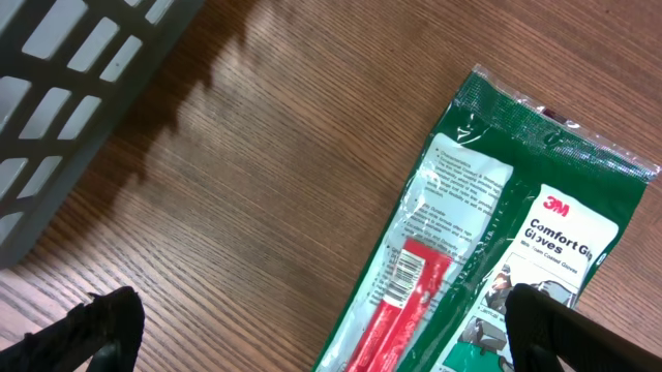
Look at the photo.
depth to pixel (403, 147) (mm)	219
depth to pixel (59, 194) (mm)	208
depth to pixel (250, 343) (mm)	226
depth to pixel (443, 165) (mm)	209
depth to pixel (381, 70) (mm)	217
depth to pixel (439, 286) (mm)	204
